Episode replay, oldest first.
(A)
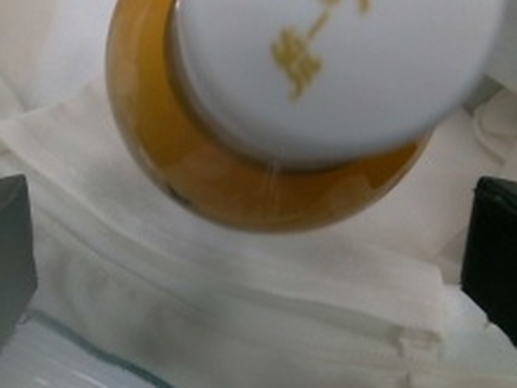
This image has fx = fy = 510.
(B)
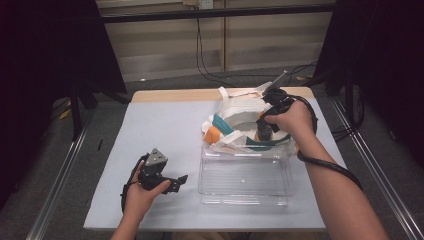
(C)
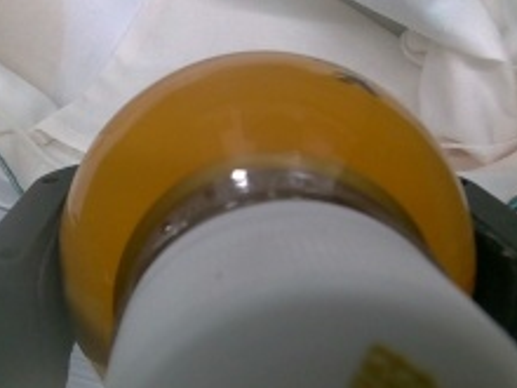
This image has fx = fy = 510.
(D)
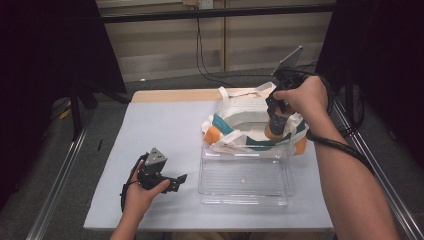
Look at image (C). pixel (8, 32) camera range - 252 millimetres
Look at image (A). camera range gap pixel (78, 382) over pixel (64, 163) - 57 millimetres
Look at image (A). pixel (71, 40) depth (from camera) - 196 millimetres
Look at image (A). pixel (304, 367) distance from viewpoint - 131 millimetres
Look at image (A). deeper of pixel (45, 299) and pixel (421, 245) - pixel (421, 245)
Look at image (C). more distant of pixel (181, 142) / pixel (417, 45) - pixel (417, 45)
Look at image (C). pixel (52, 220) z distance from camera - 97 millimetres
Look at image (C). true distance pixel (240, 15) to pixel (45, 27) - 102 millimetres
